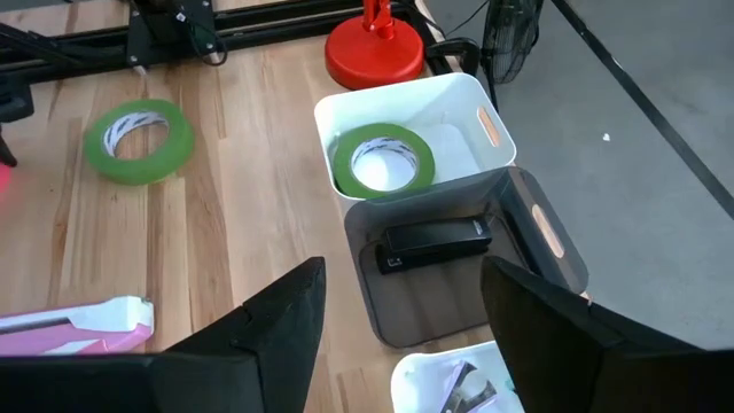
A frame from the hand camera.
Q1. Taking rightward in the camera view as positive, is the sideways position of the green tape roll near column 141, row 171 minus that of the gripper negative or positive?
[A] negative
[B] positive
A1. A

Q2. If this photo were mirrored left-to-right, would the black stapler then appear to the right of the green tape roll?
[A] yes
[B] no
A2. B

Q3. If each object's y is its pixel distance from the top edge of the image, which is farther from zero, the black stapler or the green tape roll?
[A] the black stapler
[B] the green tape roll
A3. A

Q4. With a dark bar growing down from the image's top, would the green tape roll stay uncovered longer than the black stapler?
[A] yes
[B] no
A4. B

